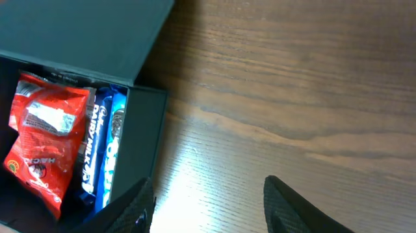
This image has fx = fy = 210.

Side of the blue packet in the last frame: left.
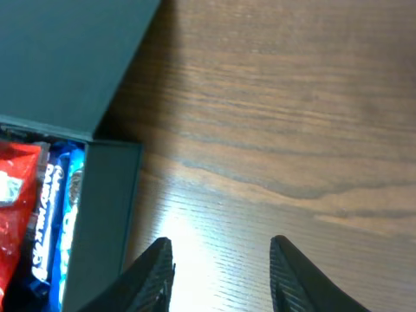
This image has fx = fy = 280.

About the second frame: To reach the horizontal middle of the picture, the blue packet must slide right.
